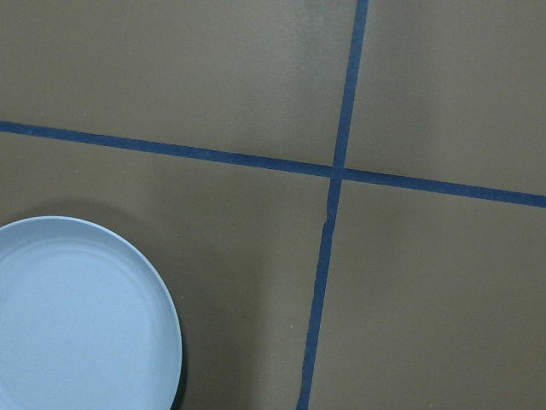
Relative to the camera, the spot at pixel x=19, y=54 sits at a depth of 0.373 m.
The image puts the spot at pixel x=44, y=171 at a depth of 0.370 m.
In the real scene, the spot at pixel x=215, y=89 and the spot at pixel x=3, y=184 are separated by 0.221 m, point to point.
